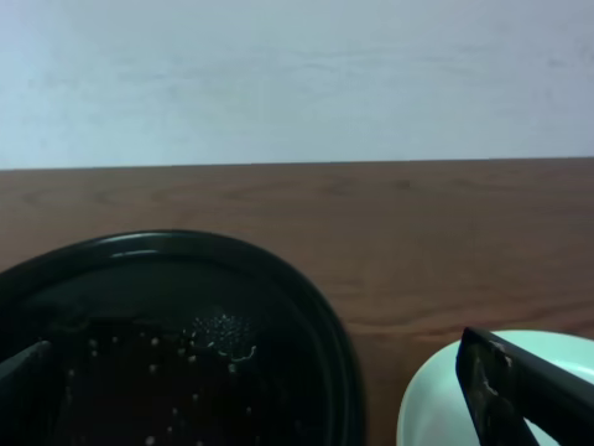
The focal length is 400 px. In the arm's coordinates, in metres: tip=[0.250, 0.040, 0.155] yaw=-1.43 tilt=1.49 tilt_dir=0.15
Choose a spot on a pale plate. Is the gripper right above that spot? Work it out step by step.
Pale plate: at (433, 423)
Spot straight below the gripper: below the image
Gap right in the image ≈ 0.099 m
Gap up in the image ≈ 0.086 m
Image right, in the arm's axes = (cos(yaw), sin(yaw)) = (cos(-1.43), sin(-1.43)) = (0.140, -0.990)
Image up, in the arm's axes = (-sin(yaw), cos(yaw)) = (0.990, 0.140)
Move = gap right × image right + gap up × image up = 0.099 × (0.140, -0.990) + 0.086 × (0.990, 0.140) = (0.099, -0.086) m
Goal = tip + move = (0.250, 0.040) + (0.099, -0.086) = (0.349, -0.046) m
Distance to move = √(0.099² + (-0.086)²) = 0.131 m
Lined up (within 0.02 m)? 0.131 ≥ 0.02, so no
